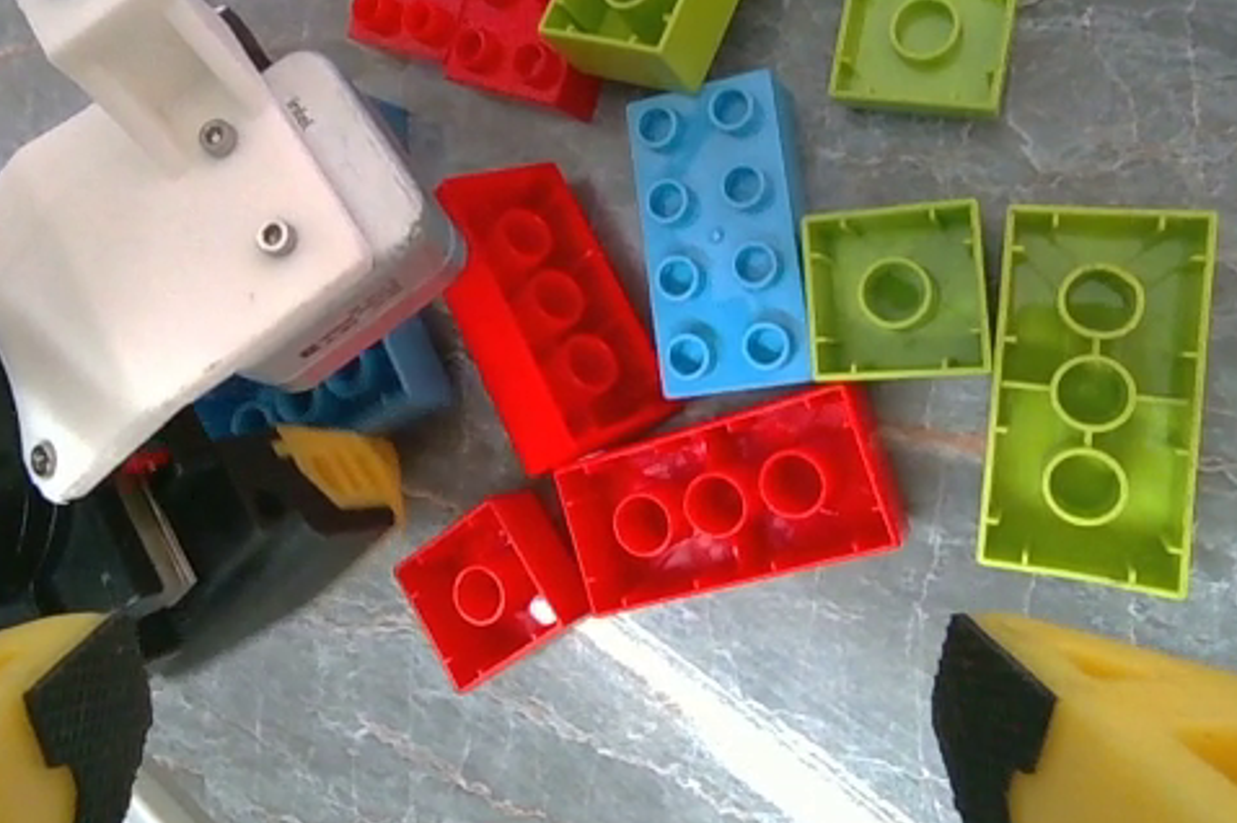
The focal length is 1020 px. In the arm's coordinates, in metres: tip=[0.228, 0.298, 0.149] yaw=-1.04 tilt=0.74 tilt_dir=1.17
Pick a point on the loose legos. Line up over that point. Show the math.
Loose legos: at (733, 495)
Where the gripper would land: (822, 523)
Error right in the picture ≈ -0.018 m
Error up in the picture ≈ 0.005 m
Picture right, in the arm's axes = (cos(yaw), sin(yaw)) = (cos(-1.04), sin(-1.04)) = (0.506, -0.862)
Picture up, in the arm's axes = (-sin(yaw), cos(yaw)) = (0.862, 0.506)
Move = error right × picture right + error up × picture up = -0.018 × (0.506, -0.862) + 0.005 × (0.862, 0.506) = (-0.005, 0.018) m
Goal = tip + move = (0.228, 0.298) + (-0.005, 0.018) = (0.223, 0.316) m
Length of the move = √((-0.005)² + 0.018²) = 0.019 m
Lined up before the move (within 0.02 m)? 0.019 < 0.02, so yes
